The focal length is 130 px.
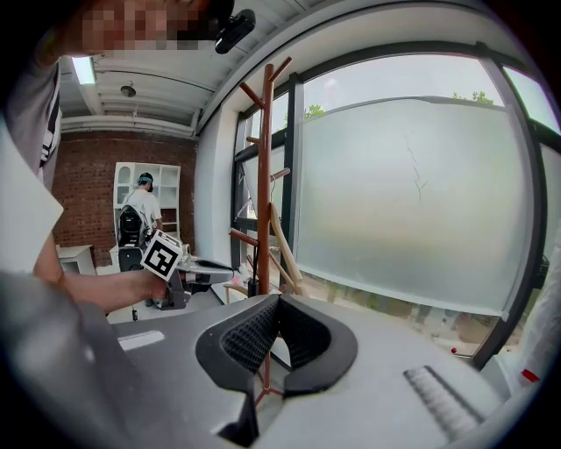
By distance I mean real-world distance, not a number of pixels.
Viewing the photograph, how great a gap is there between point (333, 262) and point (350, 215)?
35.8 centimetres

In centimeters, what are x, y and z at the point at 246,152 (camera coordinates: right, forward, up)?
(-39.2, 138.8, 85.3)

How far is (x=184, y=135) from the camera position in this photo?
1.75 meters

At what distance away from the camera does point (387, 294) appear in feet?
2.12

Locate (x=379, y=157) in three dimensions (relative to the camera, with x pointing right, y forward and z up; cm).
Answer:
(59.5, 64.0, 41.6)

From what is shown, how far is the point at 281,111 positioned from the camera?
113.7 centimetres

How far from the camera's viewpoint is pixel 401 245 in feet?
1.97

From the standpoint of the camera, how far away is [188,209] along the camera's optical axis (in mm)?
2135

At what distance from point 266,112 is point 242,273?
1.67 m

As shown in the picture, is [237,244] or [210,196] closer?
[210,196]

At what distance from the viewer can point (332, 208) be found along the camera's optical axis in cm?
88.7

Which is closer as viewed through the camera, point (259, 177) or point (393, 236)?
point (259, 177)

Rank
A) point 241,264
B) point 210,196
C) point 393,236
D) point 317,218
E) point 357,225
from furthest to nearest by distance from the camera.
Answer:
1. point 241,264
2. point 210,196
3. point 317,218
4. point 357,225
5. point 393,236

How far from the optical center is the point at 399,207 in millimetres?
598

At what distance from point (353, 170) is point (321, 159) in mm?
266

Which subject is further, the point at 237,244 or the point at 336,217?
the point at 237,244

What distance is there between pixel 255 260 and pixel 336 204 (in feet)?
2.39

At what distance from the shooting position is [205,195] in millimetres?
1651

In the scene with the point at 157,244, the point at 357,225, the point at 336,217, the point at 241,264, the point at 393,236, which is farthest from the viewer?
the point at 241,264

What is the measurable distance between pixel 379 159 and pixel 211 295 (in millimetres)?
2406

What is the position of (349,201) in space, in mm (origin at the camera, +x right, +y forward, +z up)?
(449, 803, 162)

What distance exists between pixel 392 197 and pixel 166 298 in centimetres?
102.3

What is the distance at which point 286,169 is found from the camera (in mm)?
389
